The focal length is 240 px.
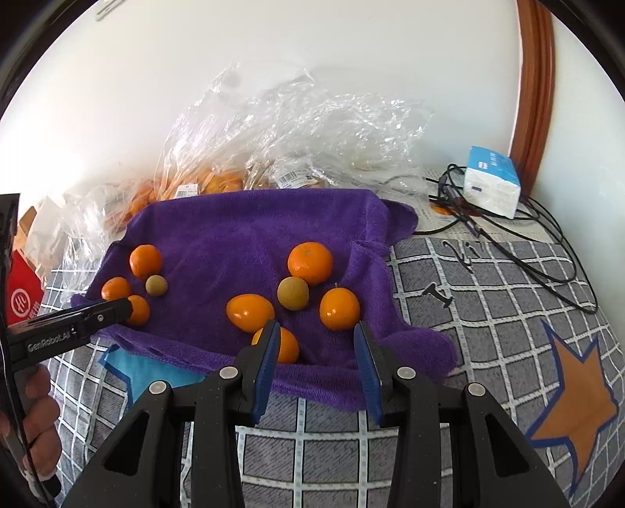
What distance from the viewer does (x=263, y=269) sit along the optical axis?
23.2 cm

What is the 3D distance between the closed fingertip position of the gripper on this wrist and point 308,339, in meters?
0.057

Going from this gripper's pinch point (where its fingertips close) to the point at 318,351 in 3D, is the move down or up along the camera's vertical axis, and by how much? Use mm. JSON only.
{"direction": "down", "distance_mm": 28}

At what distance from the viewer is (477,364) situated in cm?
14.5

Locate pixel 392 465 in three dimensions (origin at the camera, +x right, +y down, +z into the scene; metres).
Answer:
(0.050, 0.132, 0.113)

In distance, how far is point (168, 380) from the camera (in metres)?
0.165

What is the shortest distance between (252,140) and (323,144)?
116 mm

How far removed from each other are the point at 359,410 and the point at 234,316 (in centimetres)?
11.7

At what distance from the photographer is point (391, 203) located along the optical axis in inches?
10.11

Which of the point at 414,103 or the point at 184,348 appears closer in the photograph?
the point at 184,348

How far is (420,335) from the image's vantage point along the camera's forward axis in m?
0.139

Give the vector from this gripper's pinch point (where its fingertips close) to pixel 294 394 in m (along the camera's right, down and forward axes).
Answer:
(-0.017, 0.054, 0.023)

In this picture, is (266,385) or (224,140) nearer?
(266,385)

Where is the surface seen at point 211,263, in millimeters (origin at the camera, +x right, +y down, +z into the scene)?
(-116, -3, 247)

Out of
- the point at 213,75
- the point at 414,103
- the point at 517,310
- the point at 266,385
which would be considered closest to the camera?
the point at 266,385

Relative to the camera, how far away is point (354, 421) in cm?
14.0

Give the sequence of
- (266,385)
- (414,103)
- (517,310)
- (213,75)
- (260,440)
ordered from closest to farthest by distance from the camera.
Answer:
(266,385) → (260,440) → (517,310) → (414,103) → (213,75)

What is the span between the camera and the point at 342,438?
0.131 metres

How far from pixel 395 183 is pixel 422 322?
207mm

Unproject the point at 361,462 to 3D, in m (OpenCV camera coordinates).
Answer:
(0.029, 0.129, 0.118)

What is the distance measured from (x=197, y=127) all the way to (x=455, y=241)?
40.7 centimetres

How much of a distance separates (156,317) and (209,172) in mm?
241

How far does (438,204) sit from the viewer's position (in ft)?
0.984

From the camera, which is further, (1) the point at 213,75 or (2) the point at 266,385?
(1) the point at 213,75

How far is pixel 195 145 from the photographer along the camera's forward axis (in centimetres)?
32.9

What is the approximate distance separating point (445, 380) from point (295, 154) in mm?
320

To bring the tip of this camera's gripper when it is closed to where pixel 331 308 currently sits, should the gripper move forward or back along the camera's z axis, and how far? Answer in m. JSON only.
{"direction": "forward", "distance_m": 0.045}
